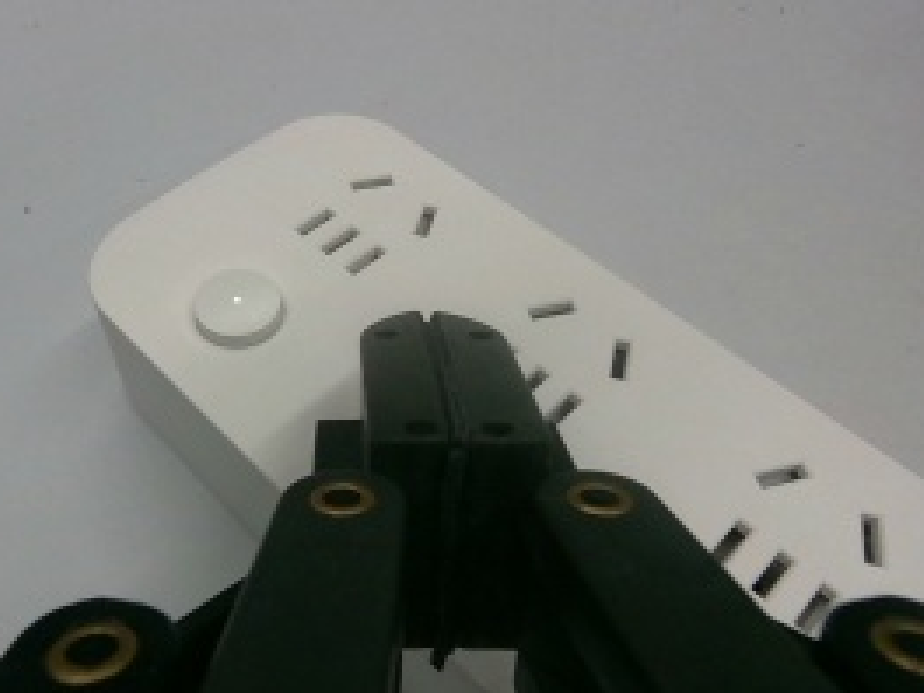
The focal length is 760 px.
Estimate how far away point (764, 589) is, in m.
0.10
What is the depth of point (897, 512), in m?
0.11
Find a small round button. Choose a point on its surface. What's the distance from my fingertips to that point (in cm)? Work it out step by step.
Where the fingertips would meet: pixel (442, 433), depth ≈ 11.2 cm
Small round button: pixel (236, 302), depth ≈ 12.4 cm
Forward = object depth - fingertip depth = 12.4 - 11.2 = 1.2 cm
Right of the fingertips ≈ -3.2 cm
Down from the fingertips ≈ -2.1 cm
Straight-line distance = sqrt(forward^2 + right^2 + down^2) = sqrt(1.2^2 + (-3.2)^2 + (-2.1)^2) = 4.0 cm
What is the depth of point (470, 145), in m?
0.20
